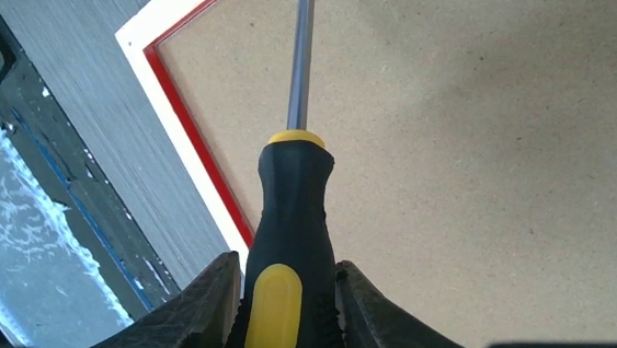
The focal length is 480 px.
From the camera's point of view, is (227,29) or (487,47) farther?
(227,29)

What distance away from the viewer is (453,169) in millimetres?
200

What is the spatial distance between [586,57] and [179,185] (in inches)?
9.77

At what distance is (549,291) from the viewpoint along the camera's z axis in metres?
0.199

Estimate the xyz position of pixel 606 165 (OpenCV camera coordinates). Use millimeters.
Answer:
(104, -3, 168)

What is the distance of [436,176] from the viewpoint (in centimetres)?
20.5

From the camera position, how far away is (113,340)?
3.10 inches

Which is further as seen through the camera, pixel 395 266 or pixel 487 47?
pixel 395 266

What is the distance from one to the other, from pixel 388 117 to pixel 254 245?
0.349 ft

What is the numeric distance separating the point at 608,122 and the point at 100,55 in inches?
11.21

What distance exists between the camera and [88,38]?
309mm

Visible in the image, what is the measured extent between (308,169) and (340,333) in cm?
4.5

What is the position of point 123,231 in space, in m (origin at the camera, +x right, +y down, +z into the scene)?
(-0.156, 0.049, 0.392)

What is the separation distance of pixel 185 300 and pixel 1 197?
1.625 ft

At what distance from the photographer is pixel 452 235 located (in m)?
0.213

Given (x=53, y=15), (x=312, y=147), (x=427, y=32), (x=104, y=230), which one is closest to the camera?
(x=312, y=147)

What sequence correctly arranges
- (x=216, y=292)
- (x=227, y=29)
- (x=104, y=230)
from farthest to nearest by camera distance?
1. (x=104, y=230)
2. (x=227, y=29)
3. (x=216, y=292)

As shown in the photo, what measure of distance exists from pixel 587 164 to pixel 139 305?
38.7 cm

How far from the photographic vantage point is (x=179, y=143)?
0.274 metres

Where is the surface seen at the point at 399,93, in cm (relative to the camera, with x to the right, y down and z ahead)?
(3.7, -3.3, 19.9)

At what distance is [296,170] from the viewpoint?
0.129 meters

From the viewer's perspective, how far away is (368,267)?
0.815ft

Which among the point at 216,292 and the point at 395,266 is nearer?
the point at 216,292
